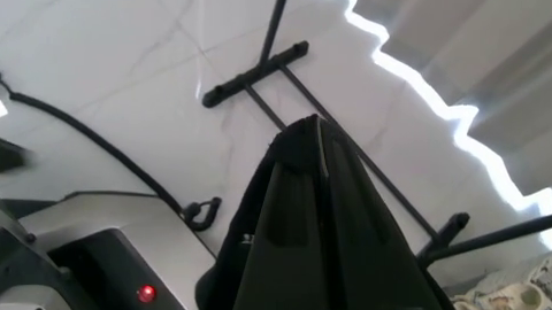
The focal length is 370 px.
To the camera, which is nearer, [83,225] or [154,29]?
[83,225]

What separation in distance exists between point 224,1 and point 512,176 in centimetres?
109.9

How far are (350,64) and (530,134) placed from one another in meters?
0.583

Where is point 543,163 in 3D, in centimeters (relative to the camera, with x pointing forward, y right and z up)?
(107.0, 78.6, -2.5)

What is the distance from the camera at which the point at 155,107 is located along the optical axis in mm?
1037

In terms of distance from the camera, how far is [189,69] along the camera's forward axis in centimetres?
110.7

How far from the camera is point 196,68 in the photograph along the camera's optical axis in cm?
111.5

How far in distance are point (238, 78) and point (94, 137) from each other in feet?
1.381

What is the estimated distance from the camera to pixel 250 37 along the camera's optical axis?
120.0 cm

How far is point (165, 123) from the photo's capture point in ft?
3.359

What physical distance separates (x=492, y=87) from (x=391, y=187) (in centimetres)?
43.5

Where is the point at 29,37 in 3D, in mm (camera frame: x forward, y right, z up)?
(990, -668, 320)

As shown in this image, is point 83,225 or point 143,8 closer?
point 83,225

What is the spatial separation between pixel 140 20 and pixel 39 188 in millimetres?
593

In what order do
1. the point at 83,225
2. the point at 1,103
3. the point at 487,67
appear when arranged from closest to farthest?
the point at 83,225, the point at 1,103, the point at 487,67

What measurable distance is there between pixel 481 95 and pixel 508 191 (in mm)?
316

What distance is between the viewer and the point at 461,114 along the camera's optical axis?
121.8 centimetres

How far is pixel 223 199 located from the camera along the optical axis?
97.6cm

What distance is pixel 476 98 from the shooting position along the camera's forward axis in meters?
1.157

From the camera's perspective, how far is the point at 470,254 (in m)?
1.054

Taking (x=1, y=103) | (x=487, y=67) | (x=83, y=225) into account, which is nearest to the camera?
(x=83, y=225)

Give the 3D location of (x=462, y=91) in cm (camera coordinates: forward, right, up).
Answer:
(116.1, 59.5, 20.4)
